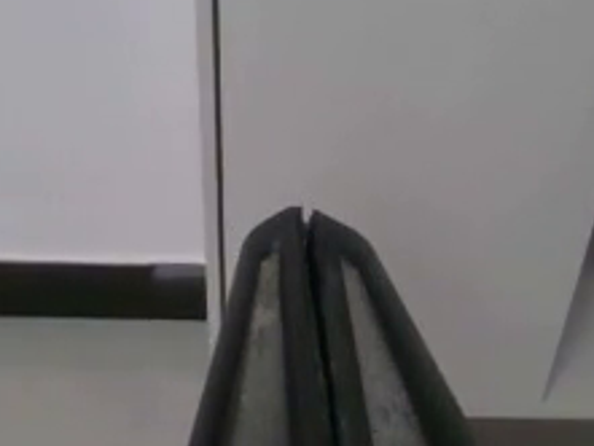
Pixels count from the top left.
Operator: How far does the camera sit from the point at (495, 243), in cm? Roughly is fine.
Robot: 49 cm
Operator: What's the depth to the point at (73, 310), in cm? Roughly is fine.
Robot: 76 cm
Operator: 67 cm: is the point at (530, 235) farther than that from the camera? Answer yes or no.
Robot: no
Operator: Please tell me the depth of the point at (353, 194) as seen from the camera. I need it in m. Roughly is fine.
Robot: 0.47 m
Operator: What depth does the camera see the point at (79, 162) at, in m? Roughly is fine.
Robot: 0.70 m
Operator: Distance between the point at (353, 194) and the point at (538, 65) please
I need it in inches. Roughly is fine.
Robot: 4 in
